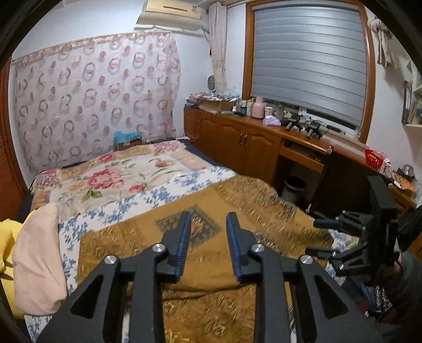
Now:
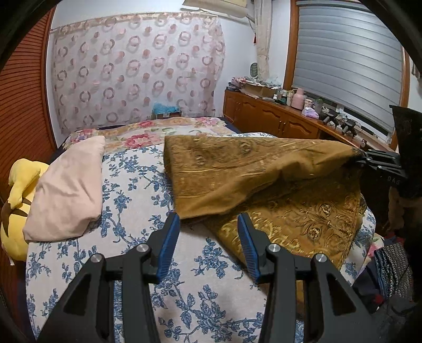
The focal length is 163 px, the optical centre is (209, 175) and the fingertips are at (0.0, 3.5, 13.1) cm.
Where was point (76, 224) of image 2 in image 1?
[52, 305]
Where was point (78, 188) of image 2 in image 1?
[43, 268]
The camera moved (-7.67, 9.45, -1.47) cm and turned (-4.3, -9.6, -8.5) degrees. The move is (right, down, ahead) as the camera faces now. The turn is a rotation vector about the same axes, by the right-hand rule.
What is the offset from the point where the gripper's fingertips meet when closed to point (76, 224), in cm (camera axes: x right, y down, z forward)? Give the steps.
In image 1: (52, 305)
Lens distortion: too large to triangulate
Depth by eye ≈ 16.9 cm
Right of the camera ≈ -19.3 cm
Down from the camera ≈ 7.1 cm
Offset = (right, down, depth) - fingertips = (-19.3, 7.1, 16.9) - (0.0, 3.5, 13.1) = (-19.3, 3.6, 3.8) cm
Between the fingers? no
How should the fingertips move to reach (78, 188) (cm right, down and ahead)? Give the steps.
In image 1: (43, 268)
Lens distortion: too large to triangulate
Depth by eye ≈ 21.6 cm
Right of the camera ≈ -23.1 cm
Down from the camera ≈ 2.3 cm
Offset = (right, down, depth) - fingertips = (-23.1, 2.3, 21.6) - (0.0, 3.5, 13.1) = (-23.1, -1.2, 8.5) cm
Between the fingers? no
